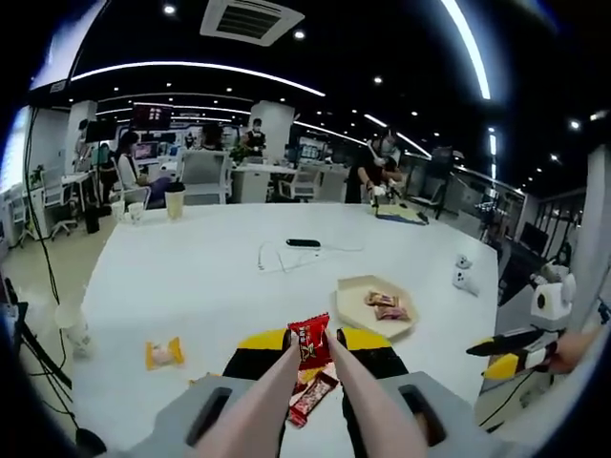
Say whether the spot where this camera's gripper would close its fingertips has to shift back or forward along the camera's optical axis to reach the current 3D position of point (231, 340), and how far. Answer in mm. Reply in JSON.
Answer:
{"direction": "forward", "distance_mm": 167}

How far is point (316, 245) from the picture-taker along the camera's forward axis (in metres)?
0.69

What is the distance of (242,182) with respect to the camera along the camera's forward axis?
267.6cm

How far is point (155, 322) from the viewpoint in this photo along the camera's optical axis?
26.4cm

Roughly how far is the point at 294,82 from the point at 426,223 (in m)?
3.52

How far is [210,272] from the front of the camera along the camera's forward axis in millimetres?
450

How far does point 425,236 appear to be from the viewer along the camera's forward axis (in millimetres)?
1102

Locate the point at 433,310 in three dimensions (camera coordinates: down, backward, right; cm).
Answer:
(20.8, -45.0, 33.8)

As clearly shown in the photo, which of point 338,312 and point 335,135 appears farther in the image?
point 335,135

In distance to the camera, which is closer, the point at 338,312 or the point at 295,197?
the point at 338,312

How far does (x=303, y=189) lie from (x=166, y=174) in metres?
2.06

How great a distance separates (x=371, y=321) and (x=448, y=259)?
0.70m

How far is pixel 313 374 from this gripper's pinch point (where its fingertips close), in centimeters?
20.7

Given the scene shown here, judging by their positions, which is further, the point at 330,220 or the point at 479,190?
the point at 479,190

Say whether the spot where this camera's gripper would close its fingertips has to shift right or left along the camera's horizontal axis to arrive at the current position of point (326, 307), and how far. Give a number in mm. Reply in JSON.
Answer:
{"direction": "right", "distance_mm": 37}

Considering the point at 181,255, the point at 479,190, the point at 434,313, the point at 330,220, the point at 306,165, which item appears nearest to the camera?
the point at 434,313

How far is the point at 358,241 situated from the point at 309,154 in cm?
487.1

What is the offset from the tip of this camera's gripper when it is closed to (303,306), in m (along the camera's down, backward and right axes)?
(0.103, -0.288, -0.013)

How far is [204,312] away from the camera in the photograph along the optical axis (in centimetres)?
33.1

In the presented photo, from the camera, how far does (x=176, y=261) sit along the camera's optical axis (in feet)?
1.47

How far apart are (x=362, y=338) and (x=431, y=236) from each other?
1288 mm

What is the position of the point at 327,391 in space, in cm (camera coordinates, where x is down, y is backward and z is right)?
(23.0, -22.9, 2.6)

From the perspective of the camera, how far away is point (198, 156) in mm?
1387

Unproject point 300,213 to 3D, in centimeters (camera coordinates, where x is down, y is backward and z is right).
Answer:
(-11.0, -103.9, -5.2)

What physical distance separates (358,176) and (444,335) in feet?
5.06

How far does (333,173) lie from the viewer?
475.0 cm

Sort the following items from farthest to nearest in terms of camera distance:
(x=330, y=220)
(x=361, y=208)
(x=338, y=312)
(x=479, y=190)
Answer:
(x=479, y=190) → (x=361, y=208) → (x=330, y=220) → (x=338, y=312)
